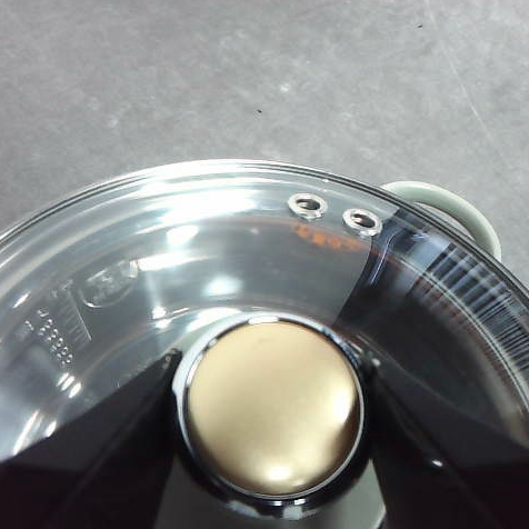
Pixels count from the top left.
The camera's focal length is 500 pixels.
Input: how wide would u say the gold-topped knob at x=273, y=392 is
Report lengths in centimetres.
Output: Looks like 3.4 cm.
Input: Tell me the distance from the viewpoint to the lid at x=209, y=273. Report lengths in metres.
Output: Roughly 0.205 m.
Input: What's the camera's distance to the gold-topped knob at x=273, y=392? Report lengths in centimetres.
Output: Estimated at 10.1 cm.
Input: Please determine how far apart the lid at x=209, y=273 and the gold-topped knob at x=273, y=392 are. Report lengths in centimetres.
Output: Around 10.9 cm, point to point.
